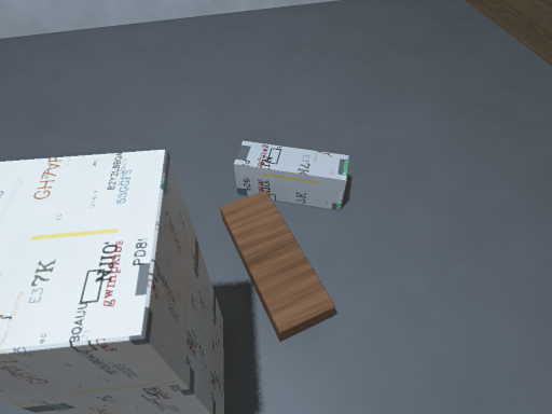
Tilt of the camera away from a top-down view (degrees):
38 deg
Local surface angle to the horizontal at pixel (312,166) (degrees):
0 deg
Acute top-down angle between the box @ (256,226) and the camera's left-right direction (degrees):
65 deg
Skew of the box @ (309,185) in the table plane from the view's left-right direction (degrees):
12 deg
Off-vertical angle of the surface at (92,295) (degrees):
90 deg
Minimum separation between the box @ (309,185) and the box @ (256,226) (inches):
0.2 inches
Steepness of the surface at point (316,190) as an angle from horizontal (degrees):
90 deg
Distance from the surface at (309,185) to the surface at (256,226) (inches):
2.3 inches
